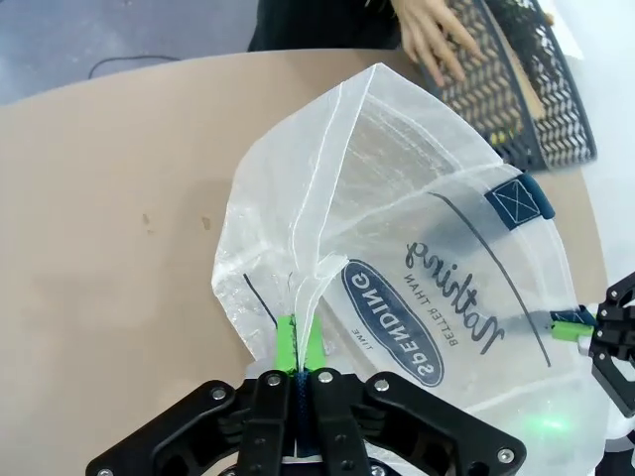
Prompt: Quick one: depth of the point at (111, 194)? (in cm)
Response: About 30 centimeters.

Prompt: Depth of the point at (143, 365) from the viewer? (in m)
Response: About 0.29 meters.

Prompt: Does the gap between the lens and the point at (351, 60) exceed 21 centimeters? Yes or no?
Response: Yes.

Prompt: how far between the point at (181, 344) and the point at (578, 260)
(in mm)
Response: About 755 millimeters.

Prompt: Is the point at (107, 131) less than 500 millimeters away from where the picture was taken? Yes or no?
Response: Yes.

